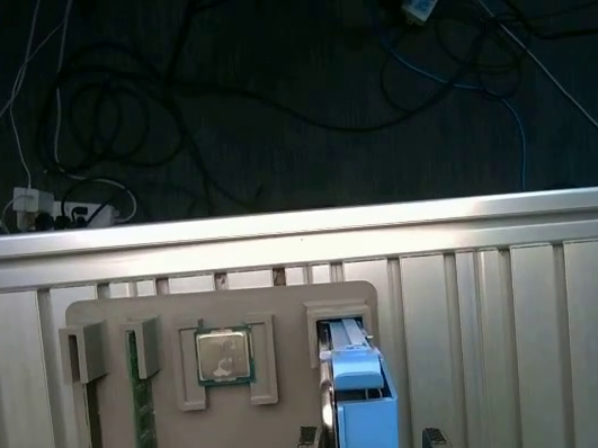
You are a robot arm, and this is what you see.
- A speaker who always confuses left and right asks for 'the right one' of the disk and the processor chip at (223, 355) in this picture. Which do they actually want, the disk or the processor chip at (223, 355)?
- the processor chip
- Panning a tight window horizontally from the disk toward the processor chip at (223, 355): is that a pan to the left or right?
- left
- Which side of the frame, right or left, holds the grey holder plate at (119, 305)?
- left
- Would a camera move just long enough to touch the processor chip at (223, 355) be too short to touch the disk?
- no
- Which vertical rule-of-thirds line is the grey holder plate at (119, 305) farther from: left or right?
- right
